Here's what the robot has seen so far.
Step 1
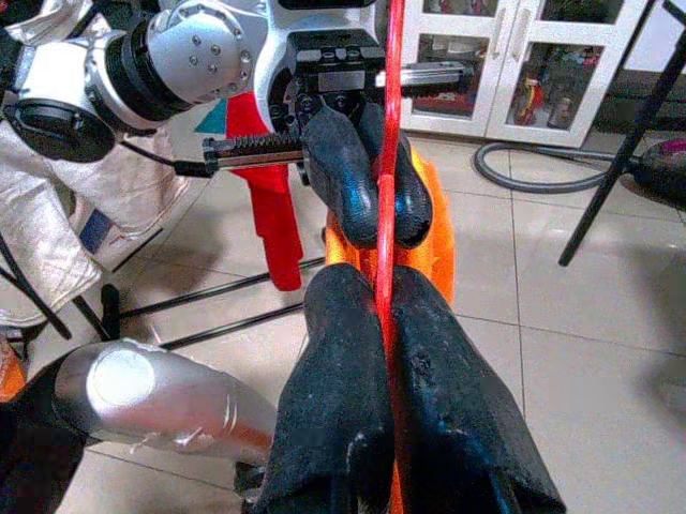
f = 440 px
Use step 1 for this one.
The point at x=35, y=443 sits 36 centimeters from the camera.
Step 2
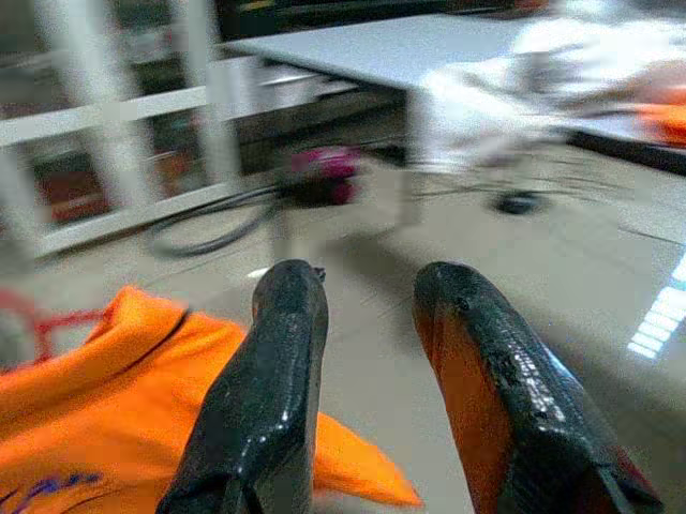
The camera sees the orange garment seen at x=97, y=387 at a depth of 28 centimeters.
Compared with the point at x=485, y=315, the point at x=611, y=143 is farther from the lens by 38 centimeters.
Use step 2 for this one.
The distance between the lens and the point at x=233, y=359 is 7 centimeters.
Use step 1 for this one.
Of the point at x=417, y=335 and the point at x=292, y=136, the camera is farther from the point at x=292, y=136.
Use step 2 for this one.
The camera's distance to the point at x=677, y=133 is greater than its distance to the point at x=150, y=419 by 11 centimeters.
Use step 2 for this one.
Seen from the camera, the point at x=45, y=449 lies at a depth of 27 centimeters.
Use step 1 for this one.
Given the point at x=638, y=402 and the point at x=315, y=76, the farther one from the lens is the point at x=638, y=402.
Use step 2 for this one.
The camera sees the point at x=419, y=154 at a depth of 59 centimeters.
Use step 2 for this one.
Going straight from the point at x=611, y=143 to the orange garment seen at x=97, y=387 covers 52 centimeters.
